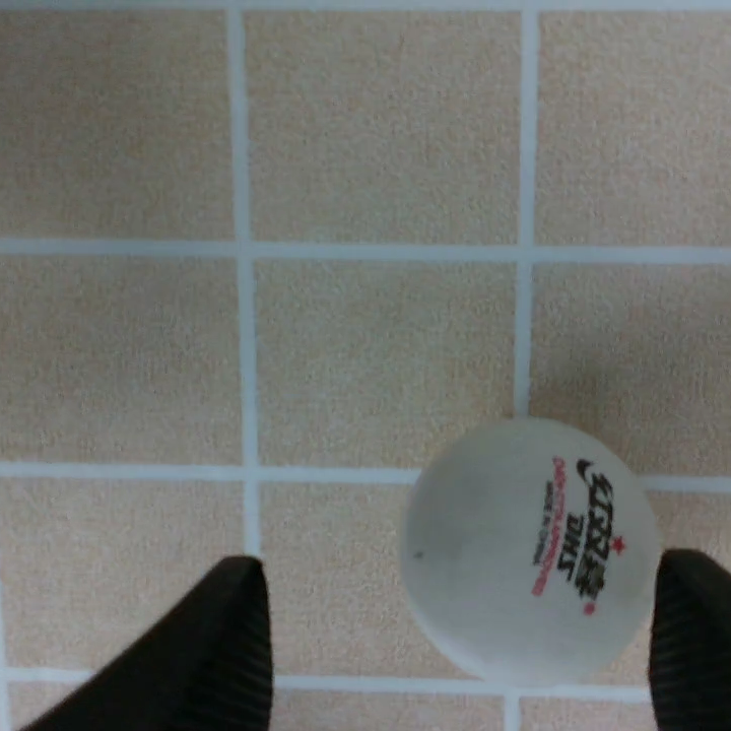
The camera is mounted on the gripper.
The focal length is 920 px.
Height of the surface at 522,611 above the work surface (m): 0.038
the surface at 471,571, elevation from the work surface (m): 0.036
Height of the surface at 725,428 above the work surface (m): 0.000
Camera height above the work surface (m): 0.156
